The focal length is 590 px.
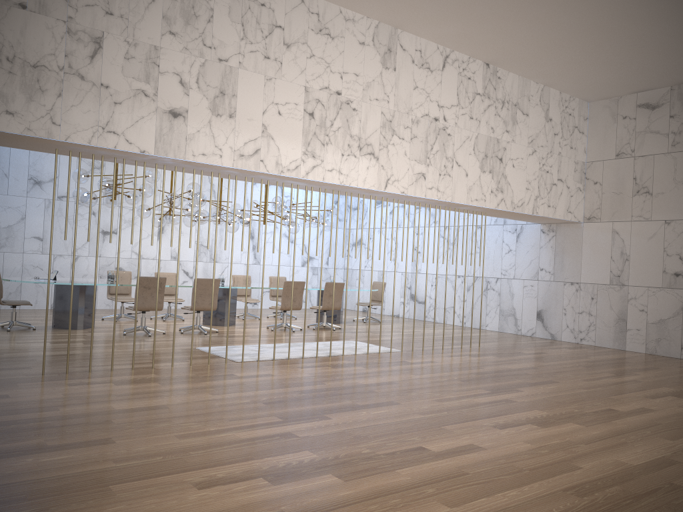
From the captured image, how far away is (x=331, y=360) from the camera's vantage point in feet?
27.5

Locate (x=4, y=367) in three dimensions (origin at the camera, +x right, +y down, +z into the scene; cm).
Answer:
(-380, 126, 666)

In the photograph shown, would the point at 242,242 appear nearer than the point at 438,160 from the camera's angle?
Yes

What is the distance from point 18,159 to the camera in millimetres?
13029

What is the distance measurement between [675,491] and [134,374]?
5.33 m

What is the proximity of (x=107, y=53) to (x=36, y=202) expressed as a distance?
320 inches

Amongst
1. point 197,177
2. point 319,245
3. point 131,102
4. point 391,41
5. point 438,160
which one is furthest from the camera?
point 319,245

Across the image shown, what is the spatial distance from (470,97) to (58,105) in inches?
257

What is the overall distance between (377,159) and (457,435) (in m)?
4.93

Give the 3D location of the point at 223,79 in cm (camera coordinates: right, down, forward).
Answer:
(-145, -217, 728)

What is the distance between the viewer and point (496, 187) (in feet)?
34.5

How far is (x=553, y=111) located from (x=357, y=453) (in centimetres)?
929

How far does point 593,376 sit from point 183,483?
645cm

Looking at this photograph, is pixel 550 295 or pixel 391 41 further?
pixel 550 295

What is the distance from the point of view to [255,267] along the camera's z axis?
16667mm

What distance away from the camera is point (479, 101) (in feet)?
33.4

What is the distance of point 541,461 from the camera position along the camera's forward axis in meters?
4.32

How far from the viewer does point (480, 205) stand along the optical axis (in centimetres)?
1025

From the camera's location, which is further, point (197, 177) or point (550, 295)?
point (197, 177)

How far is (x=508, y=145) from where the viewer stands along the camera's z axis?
421 inches

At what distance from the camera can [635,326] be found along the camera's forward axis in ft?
36.9

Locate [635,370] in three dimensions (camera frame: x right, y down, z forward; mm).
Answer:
(4445, 1731, 8949)

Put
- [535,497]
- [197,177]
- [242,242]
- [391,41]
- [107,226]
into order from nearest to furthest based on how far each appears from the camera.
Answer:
[535,497], [242,242], [391,41], [107,226], [197,177]
